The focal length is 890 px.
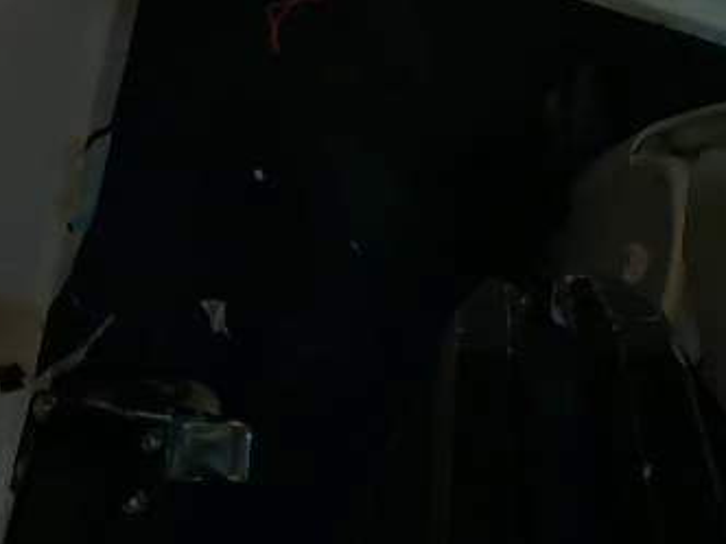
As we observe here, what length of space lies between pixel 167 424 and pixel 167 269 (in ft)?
0.369

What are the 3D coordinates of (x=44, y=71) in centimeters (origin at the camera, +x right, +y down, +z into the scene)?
(-21.9, -14.0, 63.0)

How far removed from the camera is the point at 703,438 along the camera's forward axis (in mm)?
78

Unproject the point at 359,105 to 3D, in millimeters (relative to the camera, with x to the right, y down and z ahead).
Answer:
(-2, -118, 627)

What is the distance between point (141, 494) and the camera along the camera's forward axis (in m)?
0.694

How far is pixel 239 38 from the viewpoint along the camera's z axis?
61.8 cm

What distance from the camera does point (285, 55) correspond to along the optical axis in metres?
0.620

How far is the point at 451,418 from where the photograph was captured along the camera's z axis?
8.5 cm

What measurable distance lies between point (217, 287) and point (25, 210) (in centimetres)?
14.5

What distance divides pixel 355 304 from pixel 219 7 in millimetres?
231

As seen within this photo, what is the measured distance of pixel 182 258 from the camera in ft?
2.155

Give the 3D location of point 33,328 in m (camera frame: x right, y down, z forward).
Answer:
(-0.235, 0.039, 0.679)

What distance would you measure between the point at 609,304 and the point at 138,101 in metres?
0.580

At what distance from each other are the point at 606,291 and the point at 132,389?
614 mm

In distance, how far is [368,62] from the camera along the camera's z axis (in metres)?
0.619

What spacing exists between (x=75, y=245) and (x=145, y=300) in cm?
6.2

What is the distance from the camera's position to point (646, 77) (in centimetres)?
61.8

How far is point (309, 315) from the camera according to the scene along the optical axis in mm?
663
